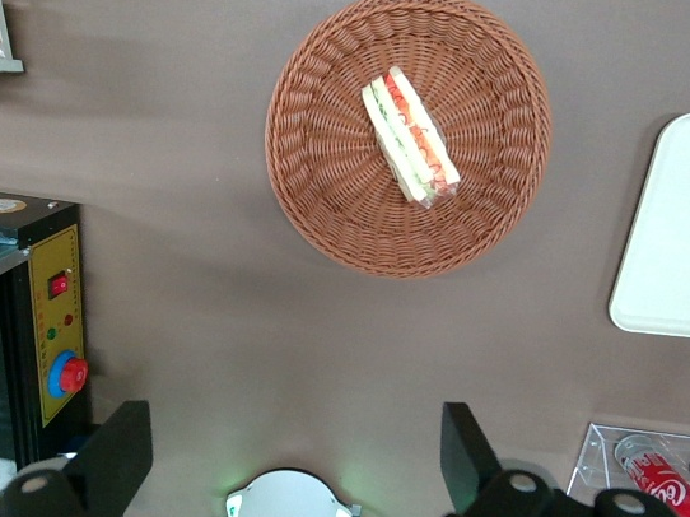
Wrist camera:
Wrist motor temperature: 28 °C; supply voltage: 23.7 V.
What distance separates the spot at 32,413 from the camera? Around 22.0 inches
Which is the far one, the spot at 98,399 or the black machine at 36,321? The spot at 98,399
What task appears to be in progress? The robot appears to be engaged in a food-handling task, although the exact step is not clear.
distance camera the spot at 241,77 Around 21.5 inches
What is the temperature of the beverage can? The temperature of the can cannot be determined from the photograph.
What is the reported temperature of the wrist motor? 28 °C.
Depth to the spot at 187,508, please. Around 30.1 inches
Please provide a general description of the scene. The photograph looks down on a grey surface on which a woven basket holds a wrapped sandwich. A black machine with a yellow control panel stands on the left, while a white tray and a clear container with a red can are partly visible on the right. Two dark gripper fingers and a white rounded object appear along the bottom edge.
